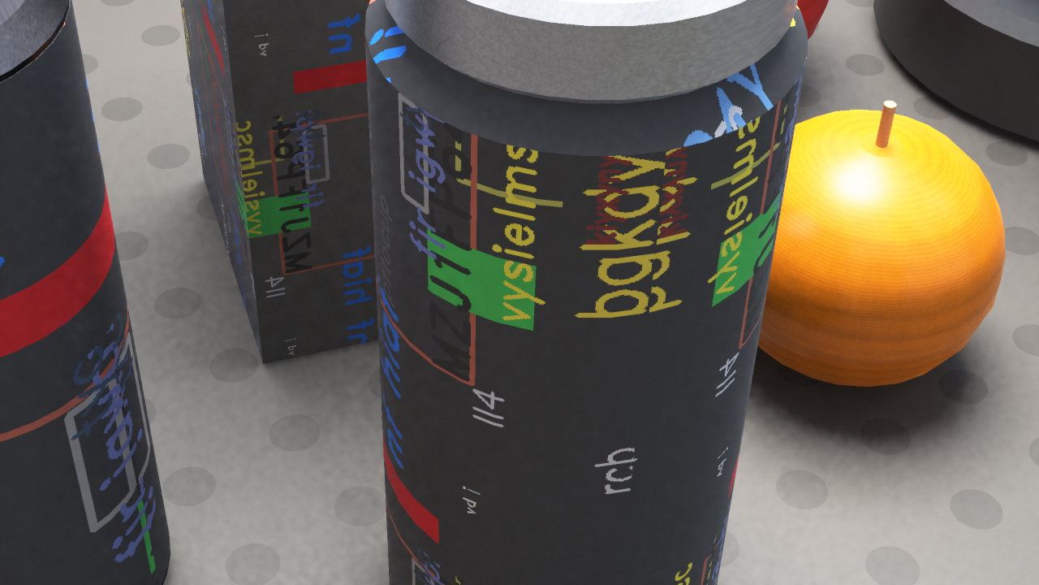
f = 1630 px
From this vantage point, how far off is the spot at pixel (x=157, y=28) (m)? 0.467
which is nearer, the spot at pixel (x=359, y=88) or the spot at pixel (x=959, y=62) spot at pixel (x=359, y=88)
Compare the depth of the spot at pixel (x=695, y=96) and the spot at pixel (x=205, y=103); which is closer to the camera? spot at pixel (x=695, y=96)
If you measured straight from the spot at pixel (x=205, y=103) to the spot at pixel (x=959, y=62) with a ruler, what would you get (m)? 0.199
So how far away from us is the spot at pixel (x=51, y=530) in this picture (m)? 0.277
